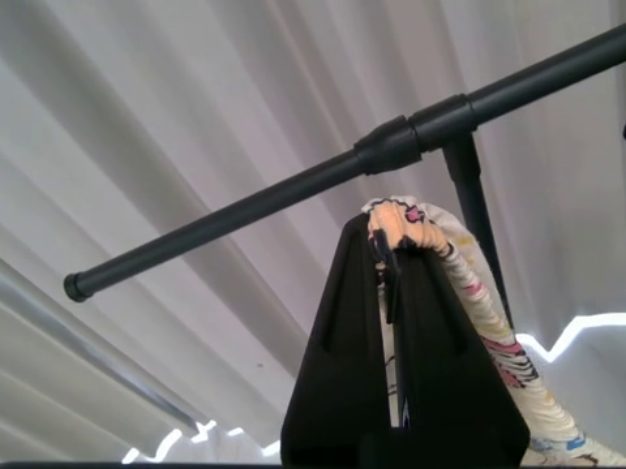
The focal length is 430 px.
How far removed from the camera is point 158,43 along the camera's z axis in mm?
742

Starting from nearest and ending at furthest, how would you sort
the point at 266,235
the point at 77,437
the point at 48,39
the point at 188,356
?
the point at 48,39
the point at 266,235
the point at 188,356
the point at 77,437

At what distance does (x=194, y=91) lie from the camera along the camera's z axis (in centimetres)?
79.5

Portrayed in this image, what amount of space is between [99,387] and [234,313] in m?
0.588

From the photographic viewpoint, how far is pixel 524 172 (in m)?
0.900

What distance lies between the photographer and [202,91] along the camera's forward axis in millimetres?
794

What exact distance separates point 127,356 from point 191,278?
404mm

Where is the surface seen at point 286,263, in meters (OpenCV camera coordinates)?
(-0.065, 0.073, 1.057)

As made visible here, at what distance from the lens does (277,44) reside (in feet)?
2.485

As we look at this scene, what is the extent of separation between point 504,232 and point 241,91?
0.684m

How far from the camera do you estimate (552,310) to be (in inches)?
46.66

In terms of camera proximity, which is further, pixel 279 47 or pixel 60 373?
pixel 60 373

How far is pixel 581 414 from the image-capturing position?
106.9cm

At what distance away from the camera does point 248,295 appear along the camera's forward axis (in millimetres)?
1113

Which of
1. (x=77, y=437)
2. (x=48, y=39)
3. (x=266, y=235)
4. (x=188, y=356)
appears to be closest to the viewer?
(x=48, y=39)

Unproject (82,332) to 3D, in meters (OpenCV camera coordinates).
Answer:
(-0.632, 0.272, 1.196)

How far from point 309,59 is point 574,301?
1007 mm

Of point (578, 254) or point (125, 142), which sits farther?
point (578, 254)

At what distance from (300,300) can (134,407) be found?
0.768 metres

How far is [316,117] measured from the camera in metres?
0.836

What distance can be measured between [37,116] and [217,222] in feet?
2.270

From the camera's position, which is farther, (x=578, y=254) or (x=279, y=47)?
(x=578, y=254)

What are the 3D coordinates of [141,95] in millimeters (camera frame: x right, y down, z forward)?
(-315, -257, 796)
